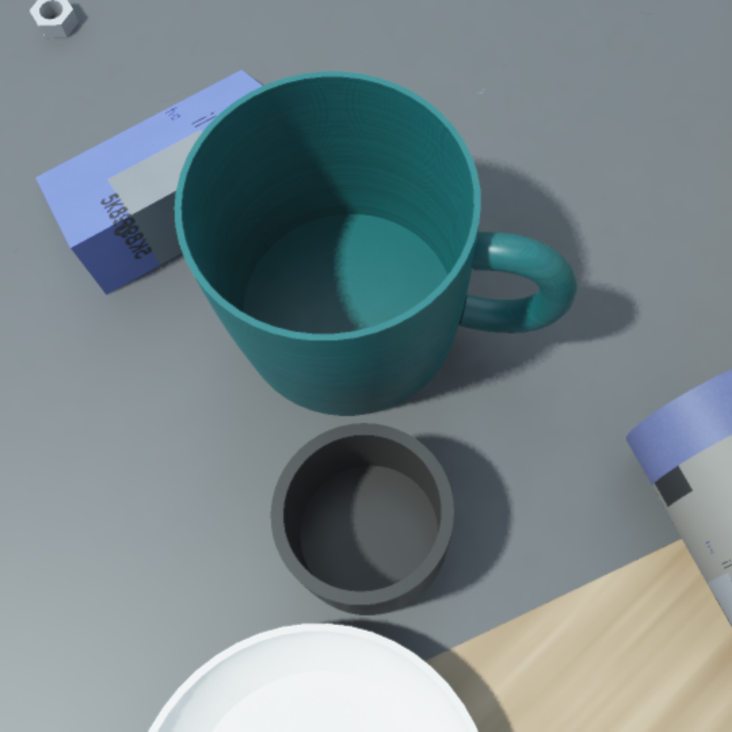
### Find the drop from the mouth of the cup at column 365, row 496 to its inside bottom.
1.2 inches

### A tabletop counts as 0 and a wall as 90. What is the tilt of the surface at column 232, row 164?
88°

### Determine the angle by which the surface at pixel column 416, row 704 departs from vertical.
45°

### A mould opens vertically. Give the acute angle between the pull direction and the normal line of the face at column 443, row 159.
89°

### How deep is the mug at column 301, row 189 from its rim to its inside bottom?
2.6 inches

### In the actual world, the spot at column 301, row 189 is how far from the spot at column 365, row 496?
3.7 inches

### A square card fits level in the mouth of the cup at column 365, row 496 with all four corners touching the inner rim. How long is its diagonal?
1.6 inches

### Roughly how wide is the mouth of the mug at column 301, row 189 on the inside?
2.8 inches

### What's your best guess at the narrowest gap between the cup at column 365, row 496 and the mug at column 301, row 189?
0.4 inches

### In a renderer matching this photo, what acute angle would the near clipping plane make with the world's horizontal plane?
20°

